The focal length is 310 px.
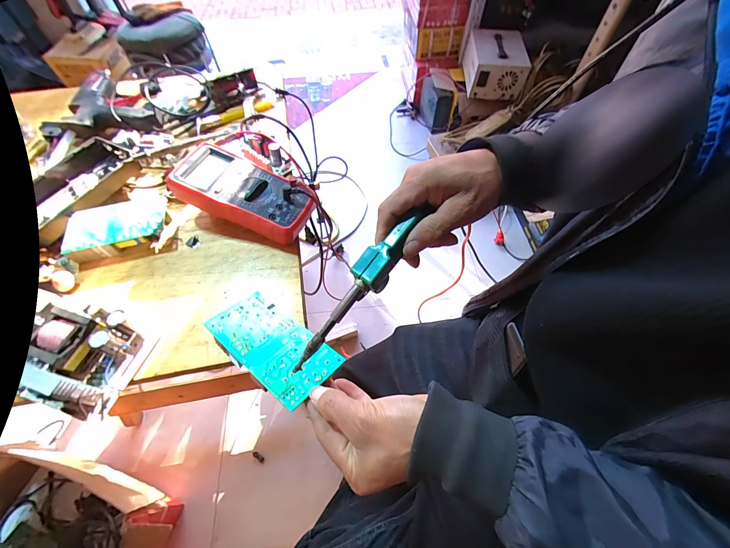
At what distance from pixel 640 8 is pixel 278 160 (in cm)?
136.8

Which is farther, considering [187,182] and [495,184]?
[187,182]

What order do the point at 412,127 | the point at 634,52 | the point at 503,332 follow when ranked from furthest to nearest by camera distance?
the point at 412,127, the point at 503,332, the point at 634,52

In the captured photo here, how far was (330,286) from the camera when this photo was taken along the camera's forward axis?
1.019 m

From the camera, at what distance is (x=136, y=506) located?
57.8 cm

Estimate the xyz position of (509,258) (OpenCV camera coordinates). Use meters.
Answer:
(0.486, -0.051, 1.037)

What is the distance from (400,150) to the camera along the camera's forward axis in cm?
138.6

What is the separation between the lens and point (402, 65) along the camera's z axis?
178.8 cm

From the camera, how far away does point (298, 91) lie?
158.5 cm

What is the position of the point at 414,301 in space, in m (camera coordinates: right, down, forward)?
(0.154, 0.087, 0.960)

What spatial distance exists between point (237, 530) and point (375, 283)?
0.758 metres

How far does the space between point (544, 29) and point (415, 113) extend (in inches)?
22.21

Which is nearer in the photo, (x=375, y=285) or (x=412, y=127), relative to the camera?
(x=375, y=285)

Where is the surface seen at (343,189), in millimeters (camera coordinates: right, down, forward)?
(-83, -334, 1214)

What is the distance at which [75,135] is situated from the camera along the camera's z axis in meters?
0.517

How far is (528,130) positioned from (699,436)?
0.922 feet

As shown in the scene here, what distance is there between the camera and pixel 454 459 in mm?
223

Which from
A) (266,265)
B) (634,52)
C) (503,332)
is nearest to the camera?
(634,52)

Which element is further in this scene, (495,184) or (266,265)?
(266,265)

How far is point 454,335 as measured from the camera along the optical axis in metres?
0.514

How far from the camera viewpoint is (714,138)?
172 mm

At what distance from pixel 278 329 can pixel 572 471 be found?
0.908 feet

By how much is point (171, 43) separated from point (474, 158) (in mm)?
1266
